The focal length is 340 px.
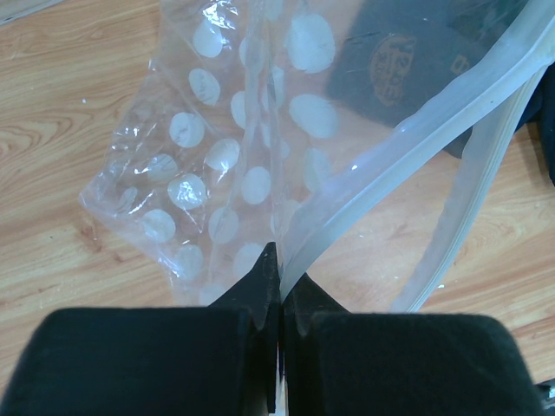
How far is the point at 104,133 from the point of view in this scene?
0.290 m

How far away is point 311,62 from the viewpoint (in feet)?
0.942

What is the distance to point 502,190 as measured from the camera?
1.047 ft

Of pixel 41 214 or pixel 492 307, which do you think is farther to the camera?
pixel 492 307

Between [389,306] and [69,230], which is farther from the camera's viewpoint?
[389,306]

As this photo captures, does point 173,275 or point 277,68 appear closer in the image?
point 277,68

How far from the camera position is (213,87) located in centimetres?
28.4

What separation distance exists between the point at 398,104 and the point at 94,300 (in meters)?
0.325

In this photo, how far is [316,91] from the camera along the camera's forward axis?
0.951 feet

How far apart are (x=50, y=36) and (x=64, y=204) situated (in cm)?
14.0

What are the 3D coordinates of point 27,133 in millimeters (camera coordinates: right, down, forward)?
(-219, -66, 286)

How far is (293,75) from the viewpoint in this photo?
28.6 cm

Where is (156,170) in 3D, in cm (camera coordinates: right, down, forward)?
(-10.9, -3.5, 29.1)

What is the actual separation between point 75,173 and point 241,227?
0.155 metres

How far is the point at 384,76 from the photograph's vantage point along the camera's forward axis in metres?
0.289

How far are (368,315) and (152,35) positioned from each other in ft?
1.039

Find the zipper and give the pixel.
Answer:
(408, 130)

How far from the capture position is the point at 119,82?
0.285 metres
